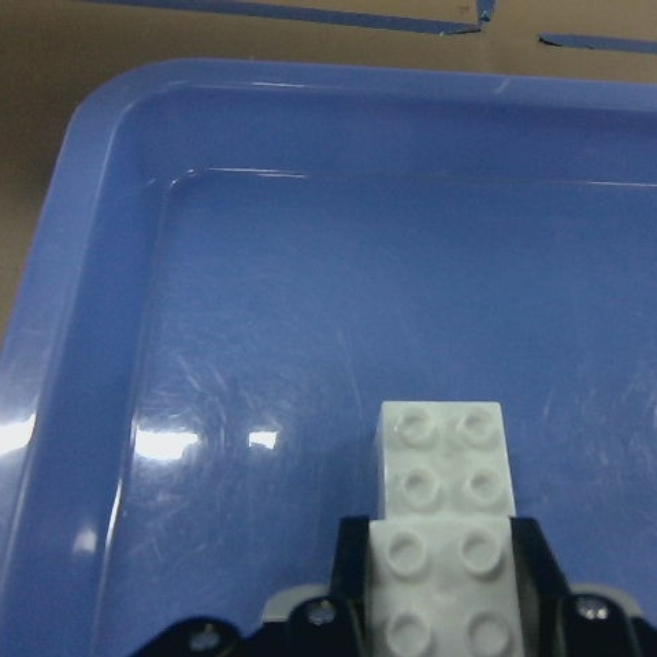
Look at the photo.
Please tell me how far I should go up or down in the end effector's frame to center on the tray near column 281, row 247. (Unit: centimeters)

Up by 7.9 centimeters.

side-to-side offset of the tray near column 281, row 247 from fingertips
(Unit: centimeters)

Left by 4.9 centimeters.

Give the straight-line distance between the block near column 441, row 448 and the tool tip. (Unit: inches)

1.1 inches.

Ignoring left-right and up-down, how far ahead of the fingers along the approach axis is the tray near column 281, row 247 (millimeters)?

65 millimeters.

